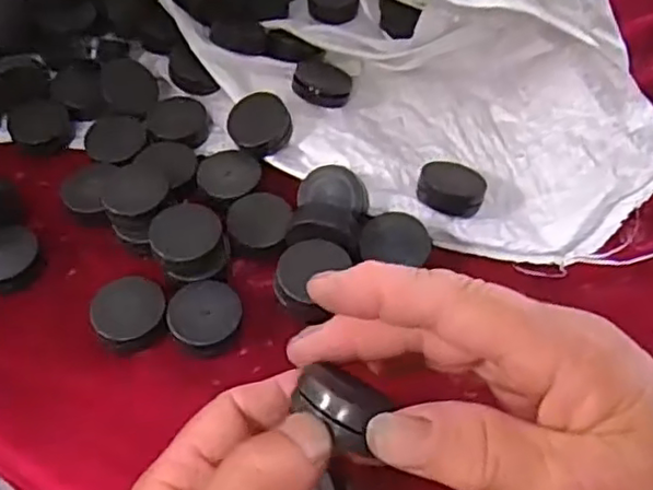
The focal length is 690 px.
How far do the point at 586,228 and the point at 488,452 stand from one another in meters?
0.182

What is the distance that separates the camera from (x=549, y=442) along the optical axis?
188 mm

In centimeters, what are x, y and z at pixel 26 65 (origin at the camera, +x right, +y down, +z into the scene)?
(-16.6, -10.0, 38.2)

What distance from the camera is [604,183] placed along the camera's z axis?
1.108 feet

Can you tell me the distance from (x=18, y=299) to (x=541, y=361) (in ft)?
0.785

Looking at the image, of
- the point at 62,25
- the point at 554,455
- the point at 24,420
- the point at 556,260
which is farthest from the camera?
the point at 62,25

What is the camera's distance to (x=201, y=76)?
1.281 ft

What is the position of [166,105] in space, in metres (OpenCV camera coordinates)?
(-0.088, -0.077, 0.381)

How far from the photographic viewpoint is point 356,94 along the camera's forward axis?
0.400 metres

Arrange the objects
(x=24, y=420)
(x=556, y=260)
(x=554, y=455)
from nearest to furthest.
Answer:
(x=554, y=455) < (x=24, y=420) < (x=556, y=260)

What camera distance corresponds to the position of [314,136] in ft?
1.201

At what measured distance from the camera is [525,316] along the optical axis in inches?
7.56

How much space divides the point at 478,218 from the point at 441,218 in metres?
0.020

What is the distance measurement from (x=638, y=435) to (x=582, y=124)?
0.219m

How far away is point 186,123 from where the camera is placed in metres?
0.375

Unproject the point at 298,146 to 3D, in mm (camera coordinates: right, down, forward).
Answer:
(-15, -52, 366)

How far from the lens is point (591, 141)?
1.169ft

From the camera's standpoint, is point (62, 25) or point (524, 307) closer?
point (524, 307)

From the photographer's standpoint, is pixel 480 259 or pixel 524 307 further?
pixel 480 259

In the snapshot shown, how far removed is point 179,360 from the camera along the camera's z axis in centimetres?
30.2

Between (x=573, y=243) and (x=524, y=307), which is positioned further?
(x=573, y=243)

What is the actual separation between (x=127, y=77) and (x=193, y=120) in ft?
0.162

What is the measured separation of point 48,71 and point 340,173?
7.06 inches
